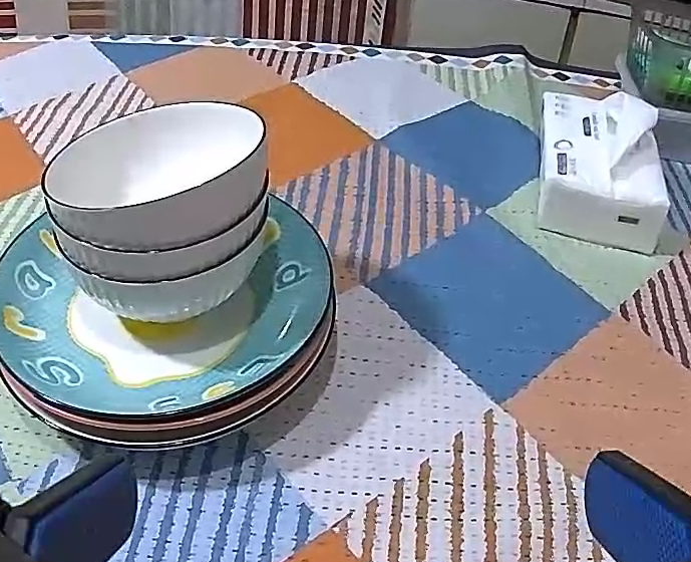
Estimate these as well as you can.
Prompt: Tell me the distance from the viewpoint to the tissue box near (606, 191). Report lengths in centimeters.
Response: 50.2

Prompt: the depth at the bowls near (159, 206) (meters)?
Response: 0.327

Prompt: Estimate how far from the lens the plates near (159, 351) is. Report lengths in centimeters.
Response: 40.1

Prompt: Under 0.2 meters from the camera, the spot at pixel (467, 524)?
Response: No

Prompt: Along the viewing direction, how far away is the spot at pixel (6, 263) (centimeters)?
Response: 41.1

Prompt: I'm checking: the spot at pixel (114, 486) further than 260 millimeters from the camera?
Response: No

